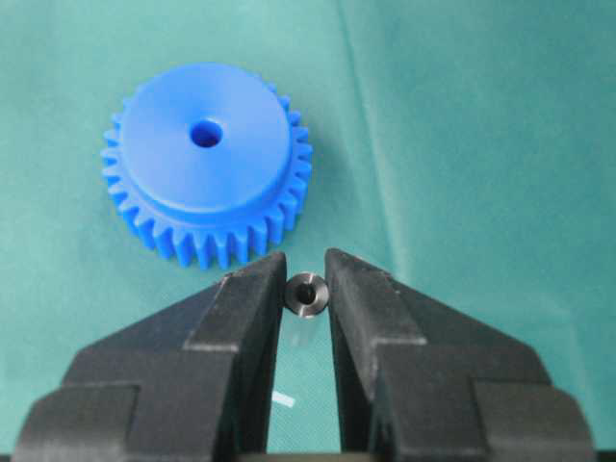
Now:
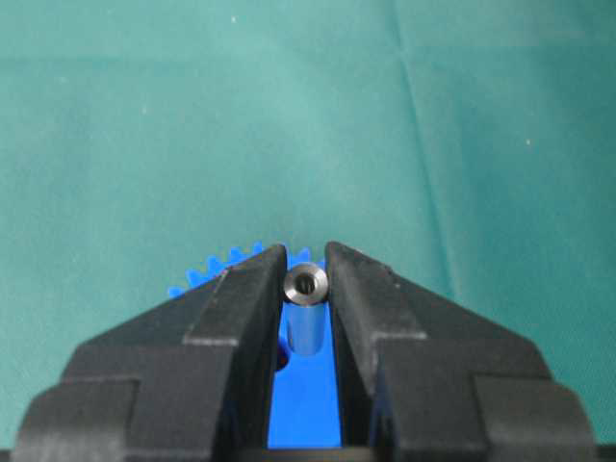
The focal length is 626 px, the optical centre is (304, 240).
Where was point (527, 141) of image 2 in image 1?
out of view
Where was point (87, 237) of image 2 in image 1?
[37, 59]
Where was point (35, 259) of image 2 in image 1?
out of view
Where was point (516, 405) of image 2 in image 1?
on the gripper
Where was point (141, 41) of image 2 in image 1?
out of view
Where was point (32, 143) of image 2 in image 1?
out of view
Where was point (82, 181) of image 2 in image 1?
[30, 14]
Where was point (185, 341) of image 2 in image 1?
on the gripper
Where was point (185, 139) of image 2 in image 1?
out of view
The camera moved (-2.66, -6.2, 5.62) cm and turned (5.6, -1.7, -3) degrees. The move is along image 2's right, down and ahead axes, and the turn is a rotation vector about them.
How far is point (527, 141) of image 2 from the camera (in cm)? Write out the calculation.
Match in image 1: out of view, so can't triangulate
Depth by eye ≈ 28.4 cm
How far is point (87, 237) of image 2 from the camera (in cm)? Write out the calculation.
Match in image 1: (37, 59)
Lens distortion: small
Without the rotation = (37, 59) rotated by (-5.6, 1.7, 3) degrees = (73, 113)
Shift in y = 113 − 237 = -124 px
Pixels from centre = 113 − 240 = -127 px
Depth = (focal length × move down − pixels from centre × move ahead) ÷ shift = (626 × (-6.2) − (-127) × 5.62) ÷ (-124) = (-3881.2 − (-713.74)) ÷ (-124) = -3167.46 ÷ (-124) = 25.5 cm
